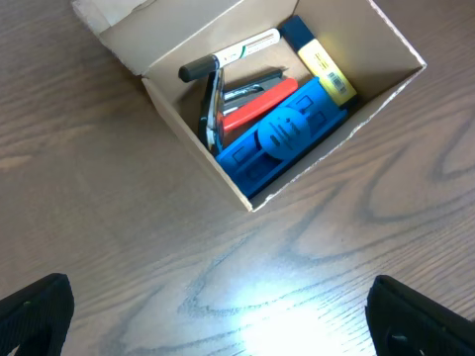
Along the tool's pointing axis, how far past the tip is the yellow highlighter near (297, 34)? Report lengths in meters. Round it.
0.31
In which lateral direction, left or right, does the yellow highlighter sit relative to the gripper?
right
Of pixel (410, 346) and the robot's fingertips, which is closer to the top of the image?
the robot's fingertips
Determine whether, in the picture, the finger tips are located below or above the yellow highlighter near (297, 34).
below
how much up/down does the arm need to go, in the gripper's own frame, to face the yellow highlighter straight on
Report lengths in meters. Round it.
0.06 up
